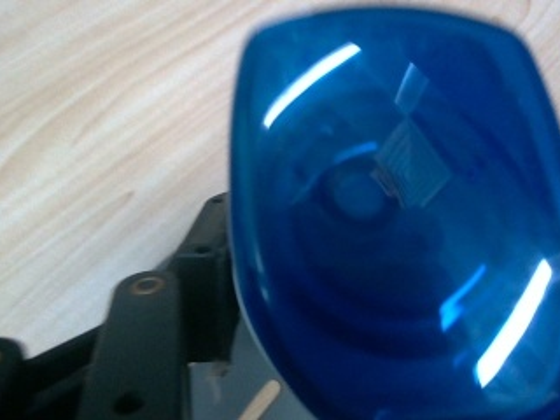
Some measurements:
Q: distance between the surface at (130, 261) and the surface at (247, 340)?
About 2.9 inches
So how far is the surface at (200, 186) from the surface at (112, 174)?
About 2.0 inches
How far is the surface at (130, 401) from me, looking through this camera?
About 1.9 inches
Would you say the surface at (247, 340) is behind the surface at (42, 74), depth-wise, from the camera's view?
No
